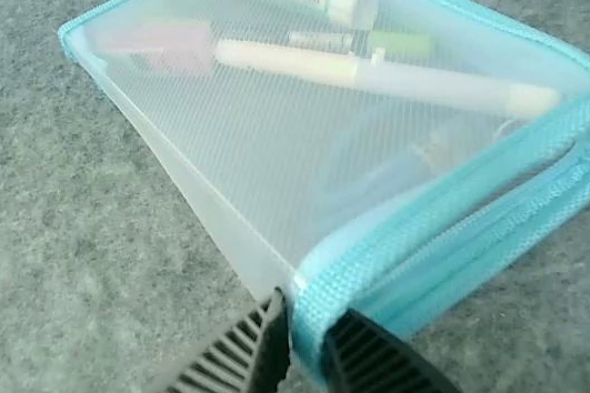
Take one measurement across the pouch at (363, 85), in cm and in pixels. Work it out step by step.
Physical size ≈ 13.0 cm
Edges: (196, 214), (471, 3)
Size in the image = √((471 - 196)² + (214 - 3)²) = 347 px
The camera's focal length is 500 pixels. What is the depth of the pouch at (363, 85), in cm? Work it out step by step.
Depth = focal length · physical size / size in the image = 500 · 13.0 / 347 = 18.7 cm
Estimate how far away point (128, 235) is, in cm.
19.1
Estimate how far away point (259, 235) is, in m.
0.16
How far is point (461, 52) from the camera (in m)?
0.18
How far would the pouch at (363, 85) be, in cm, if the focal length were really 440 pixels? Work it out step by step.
Depth = focal length · physical size / size in the image = 440 · 13.0 / 347 = 16.5 cm
